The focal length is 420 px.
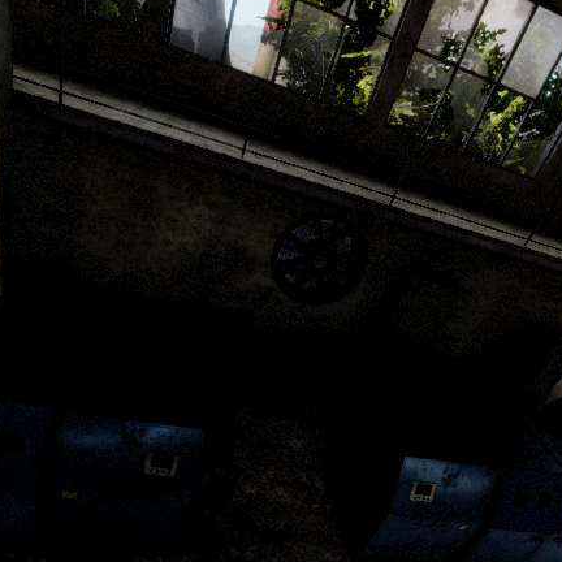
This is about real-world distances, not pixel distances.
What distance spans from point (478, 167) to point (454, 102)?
398 inches

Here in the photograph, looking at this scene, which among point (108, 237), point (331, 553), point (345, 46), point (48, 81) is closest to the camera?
point (331, 553)

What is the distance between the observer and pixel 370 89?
14129 mm

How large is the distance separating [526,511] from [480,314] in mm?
6108

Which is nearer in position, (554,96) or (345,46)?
(345,46)

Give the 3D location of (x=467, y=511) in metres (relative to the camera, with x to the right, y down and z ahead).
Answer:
(2.49, 3.09, 5.16)

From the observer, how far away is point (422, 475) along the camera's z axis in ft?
16.3

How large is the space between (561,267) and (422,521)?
5.17m

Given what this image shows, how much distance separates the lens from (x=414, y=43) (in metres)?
7.90

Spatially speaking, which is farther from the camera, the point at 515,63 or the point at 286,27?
the point at 515,63

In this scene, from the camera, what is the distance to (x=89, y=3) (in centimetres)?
1276

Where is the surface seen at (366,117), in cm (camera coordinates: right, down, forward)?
(164, -303, 840)

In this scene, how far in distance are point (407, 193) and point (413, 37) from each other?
2588 mm

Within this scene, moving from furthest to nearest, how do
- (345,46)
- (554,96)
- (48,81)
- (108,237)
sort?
(554,96) → (345,46) → (108,237) → (48,81)

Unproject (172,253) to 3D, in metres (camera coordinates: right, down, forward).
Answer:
(-2.30, -0.52, 9.01)

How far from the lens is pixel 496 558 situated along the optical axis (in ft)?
18.1

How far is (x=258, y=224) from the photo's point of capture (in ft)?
29.4

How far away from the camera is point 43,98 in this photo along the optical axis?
5383 millimetres

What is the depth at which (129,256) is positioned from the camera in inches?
352

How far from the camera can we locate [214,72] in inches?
304

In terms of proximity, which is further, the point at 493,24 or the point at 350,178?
the point at 493,24

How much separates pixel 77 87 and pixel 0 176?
2.36 m

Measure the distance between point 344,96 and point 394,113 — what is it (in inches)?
91.6
